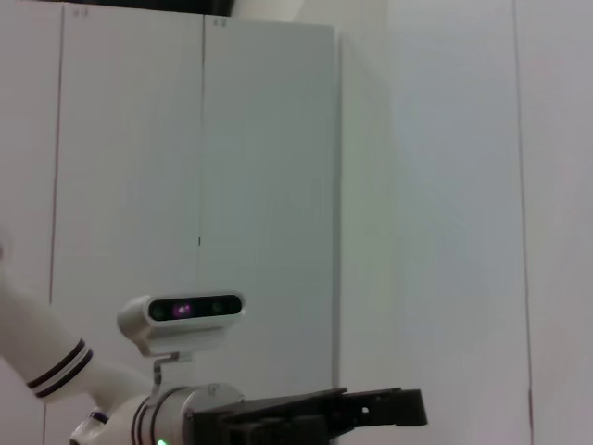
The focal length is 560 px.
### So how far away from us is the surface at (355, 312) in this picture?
1.24 metres

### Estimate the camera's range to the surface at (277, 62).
1.40 metres

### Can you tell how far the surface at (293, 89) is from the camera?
1.40 metres

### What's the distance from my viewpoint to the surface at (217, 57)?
1.38 metres

